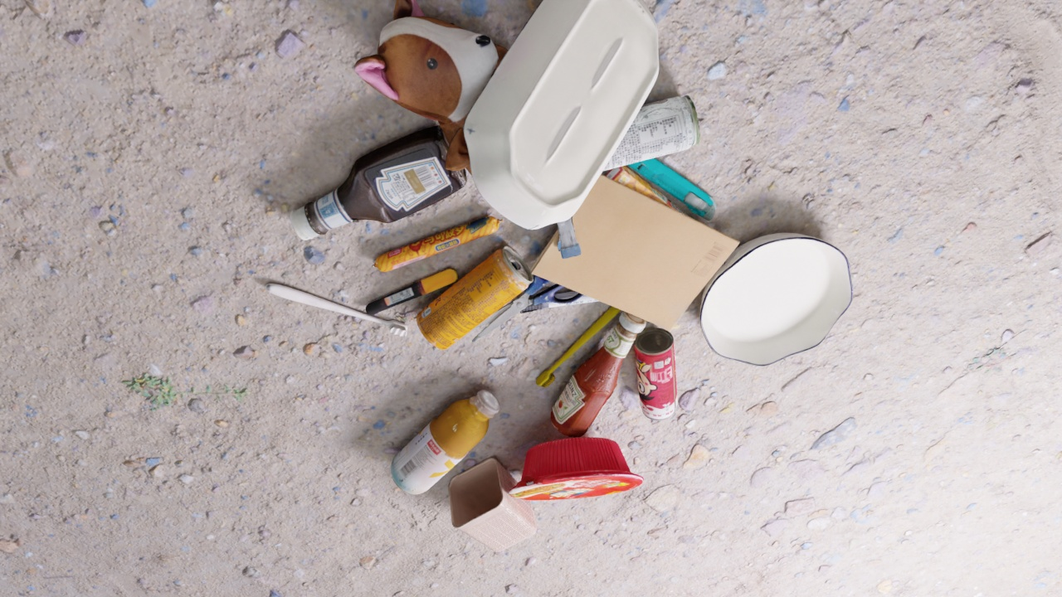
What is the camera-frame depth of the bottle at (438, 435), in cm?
105.8
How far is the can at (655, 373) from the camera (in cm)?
105.2
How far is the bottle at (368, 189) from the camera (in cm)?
83.0
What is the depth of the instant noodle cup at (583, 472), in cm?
109.4
